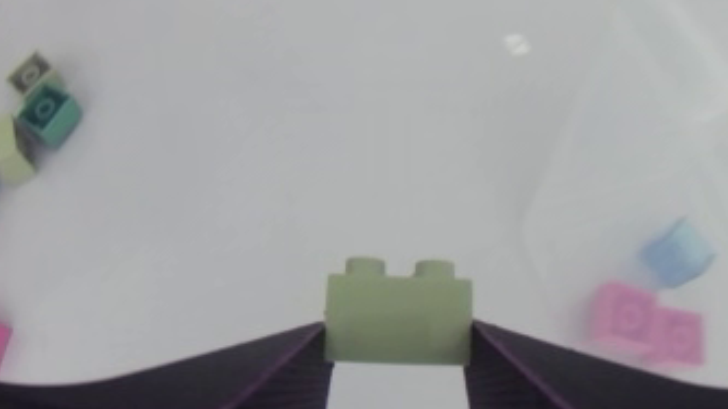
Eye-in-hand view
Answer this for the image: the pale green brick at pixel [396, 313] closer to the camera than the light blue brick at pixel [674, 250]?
Yes
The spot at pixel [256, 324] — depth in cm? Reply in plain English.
The spot at pixel [256, 324] appears at a camera distance of 23.7 cm.
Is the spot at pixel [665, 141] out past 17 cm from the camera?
No
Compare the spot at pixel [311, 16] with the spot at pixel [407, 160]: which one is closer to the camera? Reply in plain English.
The nearer to the camera, of the spot at pixel [311, 16] and the spot at pixel [407, 160], is the spot at pixel [407, 160].
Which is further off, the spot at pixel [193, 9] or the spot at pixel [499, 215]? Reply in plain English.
Between the spot at pixel [193, 9] and the spot at pixel [499, 215], the one lying at greater depth is the spot at pixel [193, 9].
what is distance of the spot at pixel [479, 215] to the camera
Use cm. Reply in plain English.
The camera is separated from the spot at pixel [479, 215] by 27.2 cm.
